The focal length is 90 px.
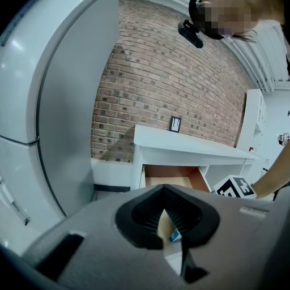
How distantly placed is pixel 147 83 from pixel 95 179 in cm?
108.9

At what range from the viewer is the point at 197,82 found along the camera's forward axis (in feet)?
2.28

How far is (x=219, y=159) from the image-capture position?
0.30 meters

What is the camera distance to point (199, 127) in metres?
0.86

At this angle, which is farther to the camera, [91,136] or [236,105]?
[236,105]

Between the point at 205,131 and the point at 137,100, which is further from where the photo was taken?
the point at 205,131

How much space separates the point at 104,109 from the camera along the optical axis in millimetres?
690

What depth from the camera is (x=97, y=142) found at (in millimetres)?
766

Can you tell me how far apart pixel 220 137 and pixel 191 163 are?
116.0cm

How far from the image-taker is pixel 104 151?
0.80 metres

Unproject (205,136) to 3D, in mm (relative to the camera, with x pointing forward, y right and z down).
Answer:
(913, 774, -112)

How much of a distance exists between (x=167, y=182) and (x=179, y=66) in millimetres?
1050

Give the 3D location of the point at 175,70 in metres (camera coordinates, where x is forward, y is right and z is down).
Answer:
(0.639, 0.267, -0.753)

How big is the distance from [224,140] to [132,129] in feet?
4.54

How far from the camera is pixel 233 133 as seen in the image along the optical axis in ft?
3.26

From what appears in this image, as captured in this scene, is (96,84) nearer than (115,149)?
Yes

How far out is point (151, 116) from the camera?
0.76m
